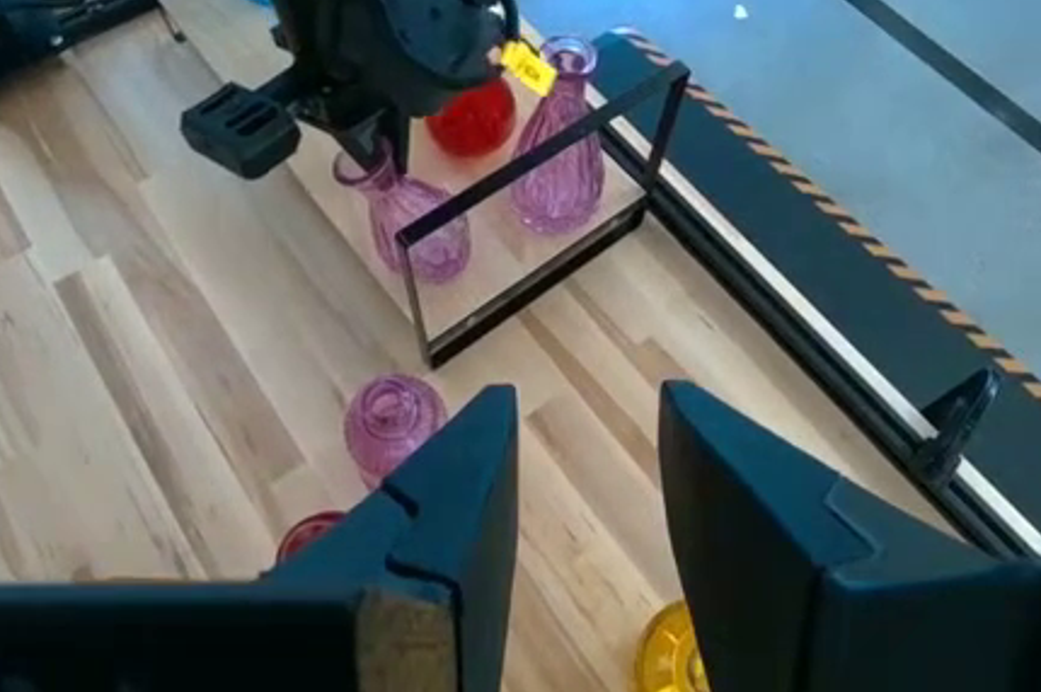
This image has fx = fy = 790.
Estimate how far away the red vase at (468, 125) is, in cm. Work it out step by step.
Physical size ≈ 6.4 cm
Edge pixels: (436, 142), (514, 103)
Size in the image = √((514 − 436)² + (142 − 103)²) = 87 px
Distance from the camera = focal length × physical size ÷ size in the image = 790 × 6.4 ÷ 87 = 58.1 cm
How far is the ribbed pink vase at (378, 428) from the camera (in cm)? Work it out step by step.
Physical size ≈ 5.7 cm
Edge pixels: (351, 454), (427, 383)
Size in the image = √((427 − 351)² + (454 − 383)²) = 104 px
Distance from the camera = focal length × physical size ÷ size in the image = 790 × 5.7 ÷ 104 = 43.3 cm
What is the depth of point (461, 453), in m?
0.081
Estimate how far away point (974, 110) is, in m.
1.797
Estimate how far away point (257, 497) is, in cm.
51.6
